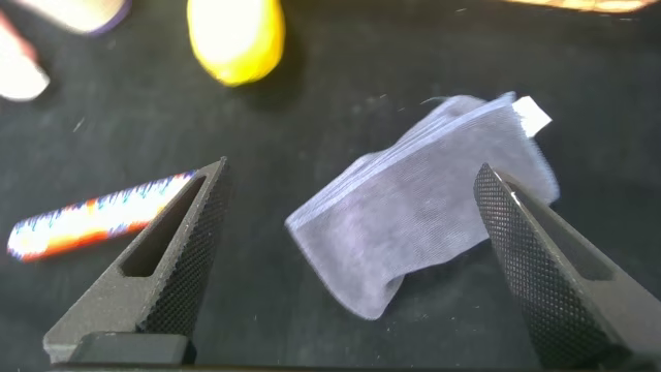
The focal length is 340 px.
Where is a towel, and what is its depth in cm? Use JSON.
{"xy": [388, 222], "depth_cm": 21.0}
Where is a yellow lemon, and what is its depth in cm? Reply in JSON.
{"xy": [234, 26], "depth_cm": 21.3}
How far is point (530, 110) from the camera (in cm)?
23.4
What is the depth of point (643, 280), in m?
0.22
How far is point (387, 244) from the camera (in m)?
0.21
